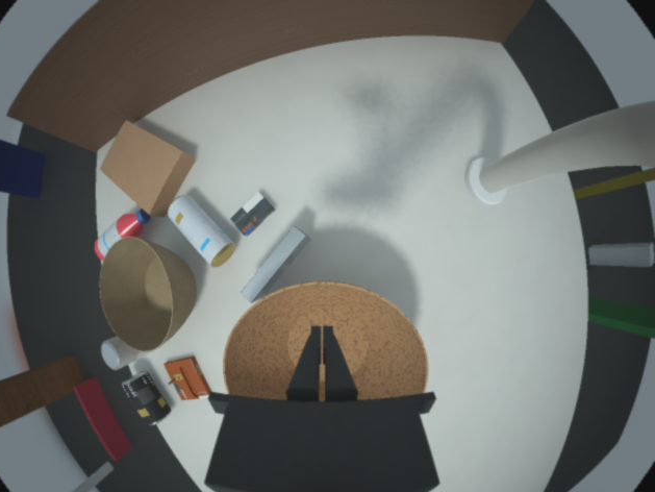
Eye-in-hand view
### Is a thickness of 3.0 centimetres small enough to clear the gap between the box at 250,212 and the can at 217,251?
no

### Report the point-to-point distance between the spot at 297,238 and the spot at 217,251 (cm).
12.9 centimetres

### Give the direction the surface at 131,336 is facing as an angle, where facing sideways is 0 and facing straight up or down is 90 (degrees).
8°

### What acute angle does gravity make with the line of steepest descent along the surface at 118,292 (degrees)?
12°

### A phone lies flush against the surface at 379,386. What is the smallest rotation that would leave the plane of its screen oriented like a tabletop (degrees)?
61°

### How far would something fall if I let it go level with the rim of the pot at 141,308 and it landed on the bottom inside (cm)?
10.5 centimetres

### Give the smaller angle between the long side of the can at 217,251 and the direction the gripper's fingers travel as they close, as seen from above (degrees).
42°

